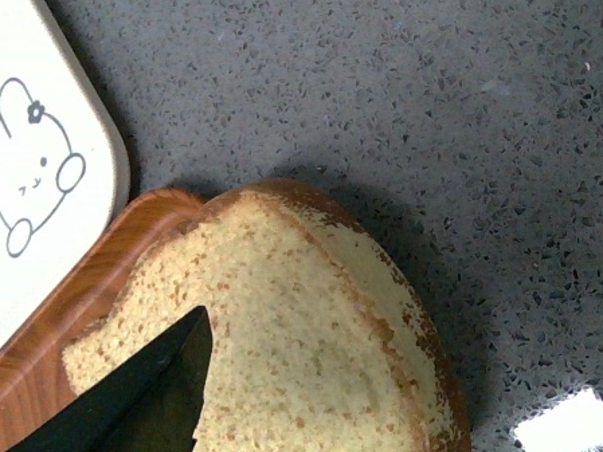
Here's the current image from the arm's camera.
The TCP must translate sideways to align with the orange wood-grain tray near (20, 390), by 17.2 centimeters to the left.
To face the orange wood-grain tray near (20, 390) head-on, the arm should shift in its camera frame down.
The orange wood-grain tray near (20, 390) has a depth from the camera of 24.5 centimeters.
